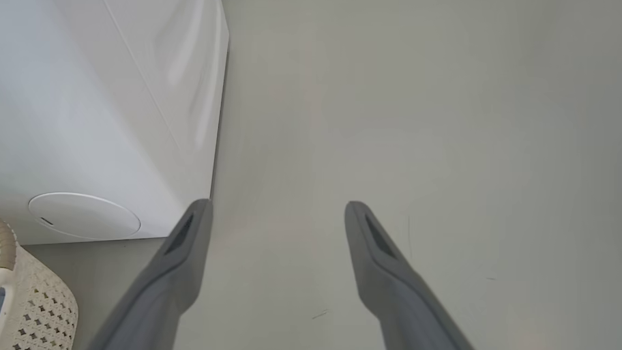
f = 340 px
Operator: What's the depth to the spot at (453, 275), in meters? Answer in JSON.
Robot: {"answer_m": 0.327}
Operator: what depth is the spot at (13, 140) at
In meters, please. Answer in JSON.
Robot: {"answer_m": 0.207}
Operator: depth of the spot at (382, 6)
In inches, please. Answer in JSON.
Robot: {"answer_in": 23.8}
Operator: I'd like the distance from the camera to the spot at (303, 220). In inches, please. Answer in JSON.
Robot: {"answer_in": 14.4}
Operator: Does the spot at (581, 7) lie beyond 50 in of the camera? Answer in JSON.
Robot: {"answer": false}
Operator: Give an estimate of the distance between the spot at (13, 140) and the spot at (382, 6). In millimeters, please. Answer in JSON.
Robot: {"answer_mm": 597}
